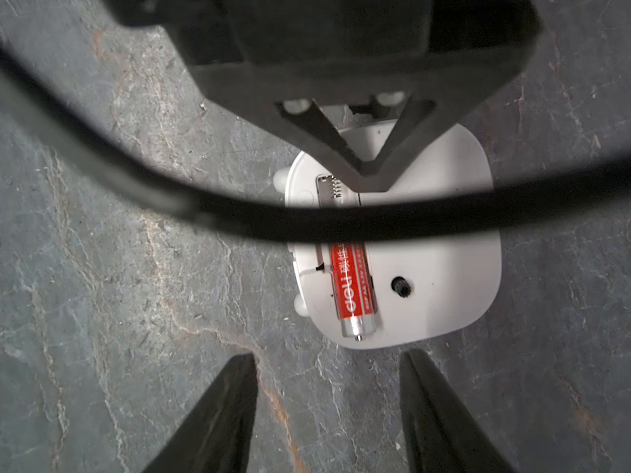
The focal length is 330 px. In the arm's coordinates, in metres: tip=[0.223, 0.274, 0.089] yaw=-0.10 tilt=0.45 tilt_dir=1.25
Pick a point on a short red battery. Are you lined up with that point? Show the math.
Short red battery: at (351, 285)
Spot straight below the gripper: (318, 315)
Offset right in the image ~ 0.014 m
Offset up in the image ~ 0.013 m
Image right, in the arm's axes = (cos(yaw), sin(yaw)) = (cos(-0.10), sin(-0.10)) = (0.995, -0.100)
Image up, in the arm's axes = (-sin(yaw), cos(yaw)) = (0.100, 0.995)
Move = offset right * image right + offset up * image up = 0.014 * (0.995, -0.100) + 0.013 * (0.100, 0.995) = (0.015, 0.012) m
Target = tip + move = (0.223, 0.274) + (0.015, 0.012) = (0.238, 0.286) m
Distance to move = sqrt(0.015**2 + 0.012**2) = 0.019 m
Lined up (within 0.02 m)? 0.019 < 0.02, so yes
